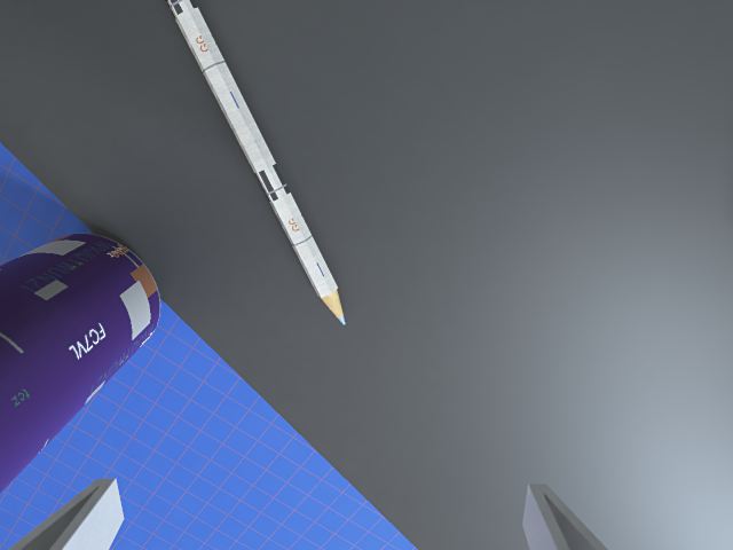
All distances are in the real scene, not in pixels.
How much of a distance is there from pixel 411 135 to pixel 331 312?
7.6 centimetres

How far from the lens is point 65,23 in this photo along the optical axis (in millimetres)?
180

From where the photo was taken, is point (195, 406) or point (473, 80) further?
point (195, 406)

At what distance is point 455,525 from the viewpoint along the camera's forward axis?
24.8 centimetres

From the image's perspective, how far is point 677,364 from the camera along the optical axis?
0.693ft

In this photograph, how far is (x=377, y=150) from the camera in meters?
0.188

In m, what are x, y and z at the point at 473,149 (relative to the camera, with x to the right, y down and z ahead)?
(0.038, -0.044, 0.186)

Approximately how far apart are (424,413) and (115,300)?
0.430 feet

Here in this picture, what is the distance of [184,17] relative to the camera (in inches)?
6.66

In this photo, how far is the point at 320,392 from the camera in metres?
0.227

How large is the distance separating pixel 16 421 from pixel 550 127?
0.598 feet

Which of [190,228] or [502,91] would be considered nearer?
[502,91]

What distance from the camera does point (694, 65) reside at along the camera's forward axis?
0.172 metres

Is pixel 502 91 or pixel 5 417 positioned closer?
pixel 5 417

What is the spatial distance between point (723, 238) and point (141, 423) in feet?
0.827

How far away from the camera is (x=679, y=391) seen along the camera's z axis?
21.5cm

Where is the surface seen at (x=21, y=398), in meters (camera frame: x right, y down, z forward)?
(-0.089, 0.032, 0.135)
